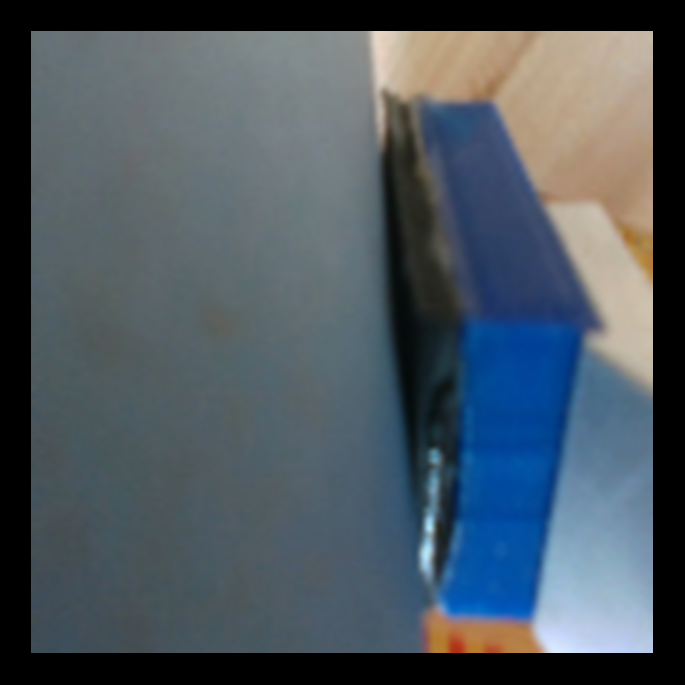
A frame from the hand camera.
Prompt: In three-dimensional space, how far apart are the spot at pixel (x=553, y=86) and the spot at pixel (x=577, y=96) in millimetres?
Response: 9 mm

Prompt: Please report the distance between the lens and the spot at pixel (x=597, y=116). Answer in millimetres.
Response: 219 mm

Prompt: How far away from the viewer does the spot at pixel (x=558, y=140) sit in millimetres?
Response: 226 mm

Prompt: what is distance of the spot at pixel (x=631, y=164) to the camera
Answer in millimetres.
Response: 229 mm

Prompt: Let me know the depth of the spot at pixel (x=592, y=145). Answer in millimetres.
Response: 226 mm

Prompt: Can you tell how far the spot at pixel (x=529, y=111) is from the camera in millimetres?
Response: 221 mm

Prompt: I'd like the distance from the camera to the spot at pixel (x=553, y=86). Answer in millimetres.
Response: 215 mm

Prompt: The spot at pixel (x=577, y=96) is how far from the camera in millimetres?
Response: 216 mm

